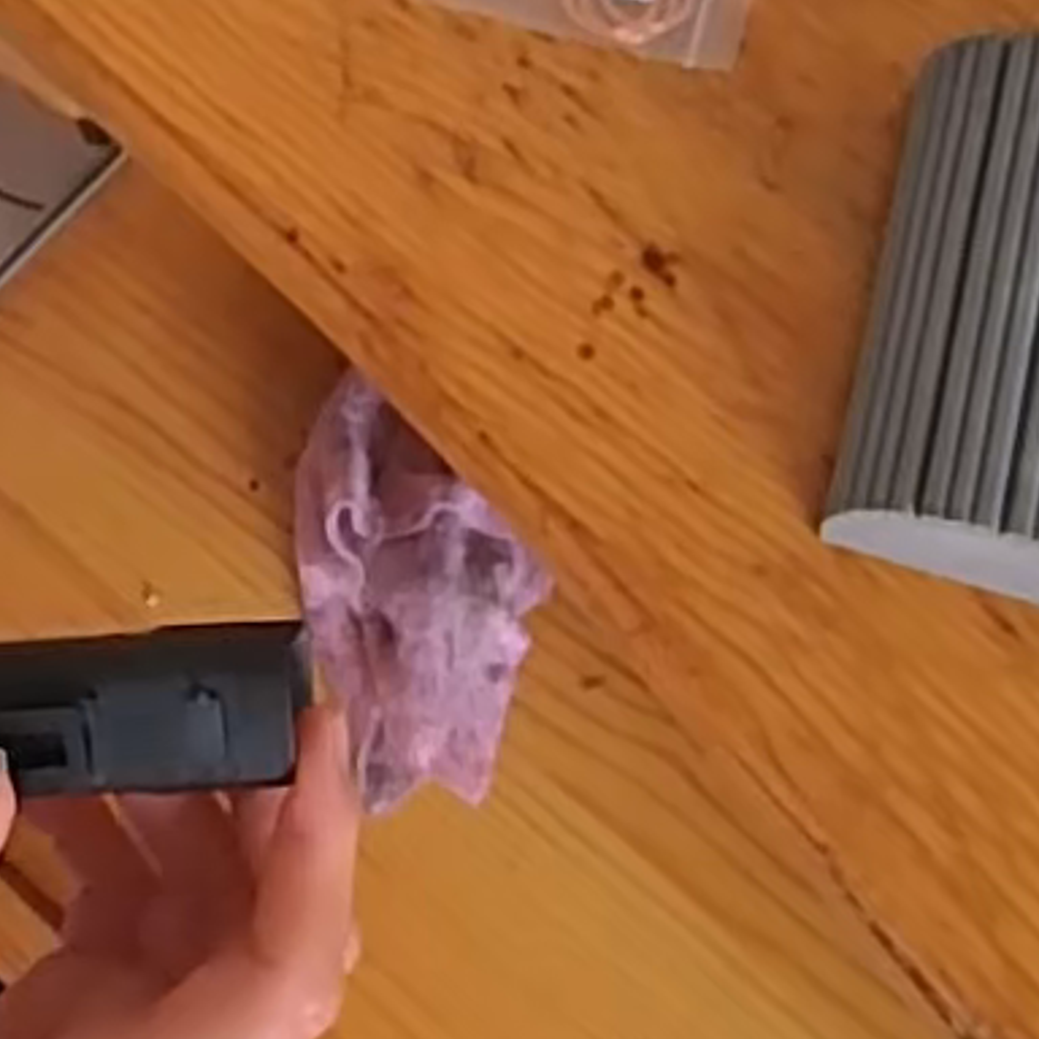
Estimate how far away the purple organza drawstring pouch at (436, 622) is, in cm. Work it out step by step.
Edge pixels: (351, 374), (405, 807)
Actual size: about 11.4 cm
Size in pixels = sqrt((405 - 351)^2 + (807 - 374)^2) = 436 px
Focal length: about 1650 px
Depth = focal length * actual size / size in pixels = 1650 * 11.4 / 436 = 43.1 cm
